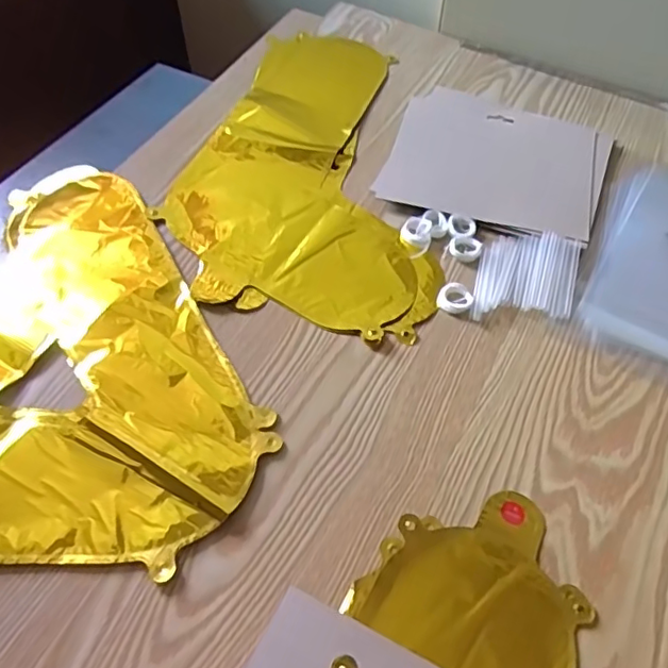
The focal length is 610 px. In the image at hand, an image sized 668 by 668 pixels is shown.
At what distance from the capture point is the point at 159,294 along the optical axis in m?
0.509

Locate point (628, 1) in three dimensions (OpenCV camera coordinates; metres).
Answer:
(0.326, -0.369, 0.681)

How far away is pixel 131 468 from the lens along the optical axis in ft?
1.362

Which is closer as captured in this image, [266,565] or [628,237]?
[266,565]

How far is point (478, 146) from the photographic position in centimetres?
62.0

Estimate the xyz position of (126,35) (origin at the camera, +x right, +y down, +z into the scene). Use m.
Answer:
(-0.413, -0.592, 1.218)

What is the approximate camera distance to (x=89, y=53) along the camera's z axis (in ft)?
3.853

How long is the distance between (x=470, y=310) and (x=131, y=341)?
0.272m

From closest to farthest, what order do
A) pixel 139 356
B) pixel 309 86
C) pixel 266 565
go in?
1. pixel 266 565
2. pixel 139 356
3. pixel 309 86

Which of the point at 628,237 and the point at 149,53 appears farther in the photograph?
the point at 149,53

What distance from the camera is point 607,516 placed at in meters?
0.405

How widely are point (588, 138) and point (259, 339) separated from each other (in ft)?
1.343

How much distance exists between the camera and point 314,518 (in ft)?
1.317

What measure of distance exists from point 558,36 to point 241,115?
383 mm

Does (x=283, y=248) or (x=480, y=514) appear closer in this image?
(x=480, y=514)

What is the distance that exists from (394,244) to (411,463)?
21.0cm

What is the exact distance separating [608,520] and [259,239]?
35.3cm

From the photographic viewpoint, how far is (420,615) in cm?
36.5

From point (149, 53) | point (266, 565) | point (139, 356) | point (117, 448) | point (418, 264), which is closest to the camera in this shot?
point (266, 565)

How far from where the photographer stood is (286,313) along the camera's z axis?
0.502 metres

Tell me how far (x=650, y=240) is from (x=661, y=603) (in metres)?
0.315

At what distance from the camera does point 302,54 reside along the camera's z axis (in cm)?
73.2

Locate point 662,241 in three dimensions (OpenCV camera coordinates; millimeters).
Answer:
(294, -82, 549)
